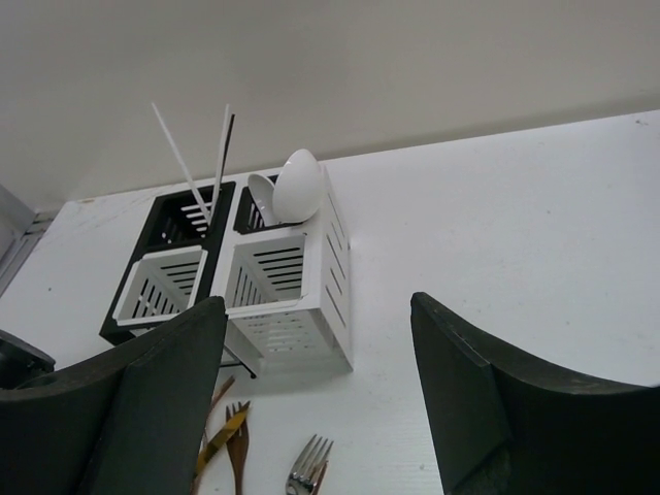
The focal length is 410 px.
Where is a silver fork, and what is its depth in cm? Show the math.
Position in the image: (317, 464)
Edges: (295, 462), (324, 473)
Span in pixels = √((324 - 295)² + (473 - 462)²) = 31 px
Actual span ≈ 3.0 cm
Depth = focal length × actual span / span in pixels = 410 × 3.0 / 31 = 39.7 cm
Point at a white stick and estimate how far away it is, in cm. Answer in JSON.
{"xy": [204, 210], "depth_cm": 46.2}
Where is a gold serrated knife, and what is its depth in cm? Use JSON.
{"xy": [232, 425], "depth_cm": 41.4}
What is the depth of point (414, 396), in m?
0.398
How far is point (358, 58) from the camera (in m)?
0.548
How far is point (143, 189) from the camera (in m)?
0.752
